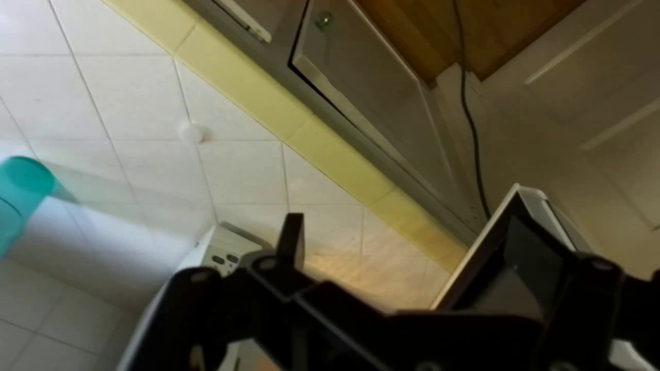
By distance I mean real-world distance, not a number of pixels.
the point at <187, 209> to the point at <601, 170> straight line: 33 in
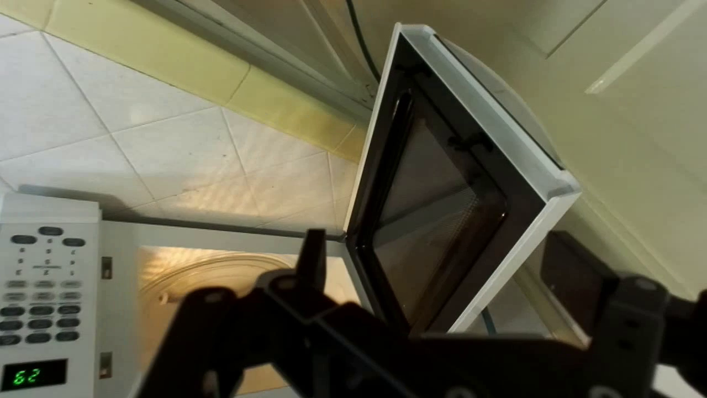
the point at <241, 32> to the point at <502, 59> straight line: 21 in
